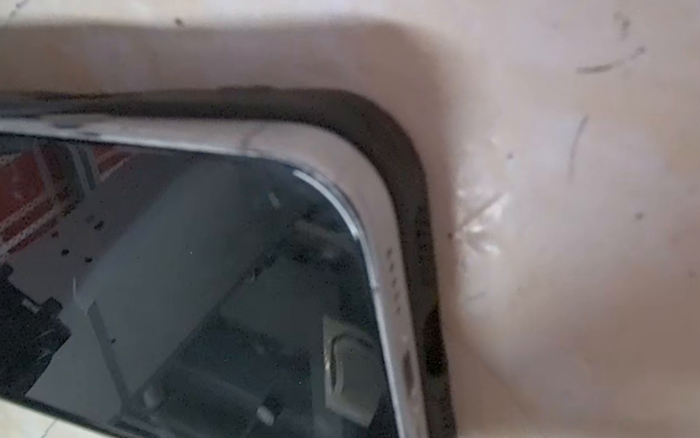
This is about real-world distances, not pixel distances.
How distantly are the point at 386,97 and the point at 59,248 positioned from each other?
6.6 cm

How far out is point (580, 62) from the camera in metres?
0.060

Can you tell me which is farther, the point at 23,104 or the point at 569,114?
the point at 23,104

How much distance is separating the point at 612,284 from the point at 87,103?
80 mm

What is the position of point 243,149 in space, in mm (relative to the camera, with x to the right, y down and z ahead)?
(-13, -8, 73)

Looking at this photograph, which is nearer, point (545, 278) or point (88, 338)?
point (545, 278)

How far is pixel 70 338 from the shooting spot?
0.395ft

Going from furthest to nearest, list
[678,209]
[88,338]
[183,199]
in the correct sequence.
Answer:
[88,338] → [183,199] → [678,209]

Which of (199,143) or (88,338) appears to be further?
(88,338)

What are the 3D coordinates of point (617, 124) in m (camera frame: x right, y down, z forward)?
(0.031, -0.010, 0.062)

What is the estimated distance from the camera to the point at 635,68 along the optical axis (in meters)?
0.058

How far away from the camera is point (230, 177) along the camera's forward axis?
0.077m

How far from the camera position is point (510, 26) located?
62mm

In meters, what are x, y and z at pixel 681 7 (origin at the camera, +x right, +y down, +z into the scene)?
(0.033, -0.020, 0.053)

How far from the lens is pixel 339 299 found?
80 millimetres

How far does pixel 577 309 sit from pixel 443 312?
0.067ft

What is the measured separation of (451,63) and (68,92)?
0.216 ft

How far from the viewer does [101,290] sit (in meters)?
0.107

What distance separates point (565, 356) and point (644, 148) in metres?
0.033

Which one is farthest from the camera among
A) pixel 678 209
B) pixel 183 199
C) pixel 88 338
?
pixel 88 338

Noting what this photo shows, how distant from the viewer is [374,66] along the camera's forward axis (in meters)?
0.071

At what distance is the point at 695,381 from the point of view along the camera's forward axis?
0.074 meters
